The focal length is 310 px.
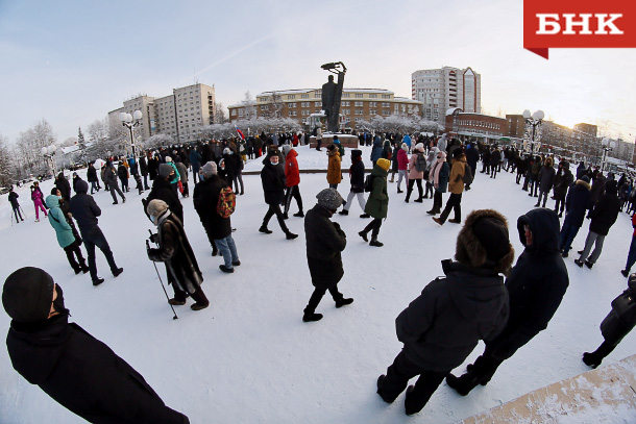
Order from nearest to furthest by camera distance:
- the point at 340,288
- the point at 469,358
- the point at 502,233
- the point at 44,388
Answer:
the point at 44,388, the point at 502,233, the point at 469,358, the point at 340,288

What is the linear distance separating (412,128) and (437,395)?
69781 millimetres

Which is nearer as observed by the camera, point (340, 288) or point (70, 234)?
point (340, 288)

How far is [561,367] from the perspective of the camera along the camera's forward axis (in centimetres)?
299

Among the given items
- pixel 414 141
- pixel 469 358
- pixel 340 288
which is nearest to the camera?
pixel 469 358

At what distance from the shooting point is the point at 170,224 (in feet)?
11.8

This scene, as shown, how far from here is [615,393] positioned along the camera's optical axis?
1739 mm

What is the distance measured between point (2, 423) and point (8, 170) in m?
50.1

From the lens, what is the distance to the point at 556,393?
1.75 metres

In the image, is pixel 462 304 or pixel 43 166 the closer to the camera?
pixel 462 304

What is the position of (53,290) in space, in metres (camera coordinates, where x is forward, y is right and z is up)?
(1.52, -1.30, -0.38)

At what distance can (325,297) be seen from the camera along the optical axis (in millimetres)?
4207

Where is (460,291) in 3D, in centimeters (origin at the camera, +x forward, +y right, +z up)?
(179, 82, -46)

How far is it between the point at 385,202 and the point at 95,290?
198 inches

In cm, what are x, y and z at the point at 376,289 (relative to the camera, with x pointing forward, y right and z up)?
(440, 84, -110)

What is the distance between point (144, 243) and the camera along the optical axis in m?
6.80

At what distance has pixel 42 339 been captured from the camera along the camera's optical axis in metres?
1.39

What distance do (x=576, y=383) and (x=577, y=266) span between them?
187 inches

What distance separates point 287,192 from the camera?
7.32 m

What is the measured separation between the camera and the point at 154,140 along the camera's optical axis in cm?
6681

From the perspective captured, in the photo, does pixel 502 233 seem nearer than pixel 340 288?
Yes

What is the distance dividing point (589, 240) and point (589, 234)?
0.30 ft

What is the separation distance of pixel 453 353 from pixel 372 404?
3.27ft
